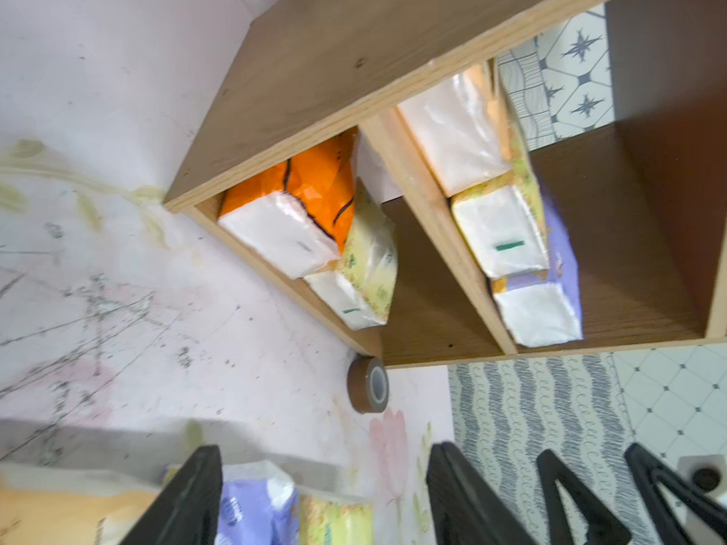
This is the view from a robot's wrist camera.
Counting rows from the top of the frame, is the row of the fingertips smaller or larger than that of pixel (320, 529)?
smaller
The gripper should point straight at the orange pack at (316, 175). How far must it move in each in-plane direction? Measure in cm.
left by 0.7 cm and up by 1.3 cm
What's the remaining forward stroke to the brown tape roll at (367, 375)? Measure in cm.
25.2 cm
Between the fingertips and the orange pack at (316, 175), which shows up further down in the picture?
the fingertips
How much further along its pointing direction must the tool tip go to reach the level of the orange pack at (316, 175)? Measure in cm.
20.8 cm
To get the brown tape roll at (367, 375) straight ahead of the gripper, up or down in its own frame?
down
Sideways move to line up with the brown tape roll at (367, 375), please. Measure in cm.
right by 4.6 cm
